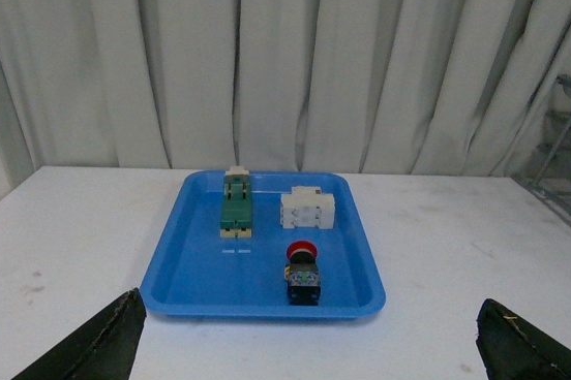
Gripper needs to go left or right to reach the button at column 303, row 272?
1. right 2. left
1.
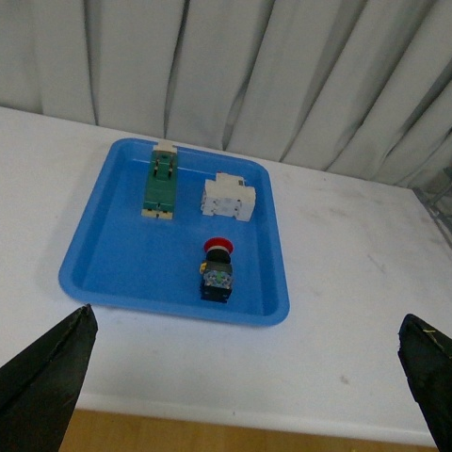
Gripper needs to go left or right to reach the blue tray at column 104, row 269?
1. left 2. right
1.
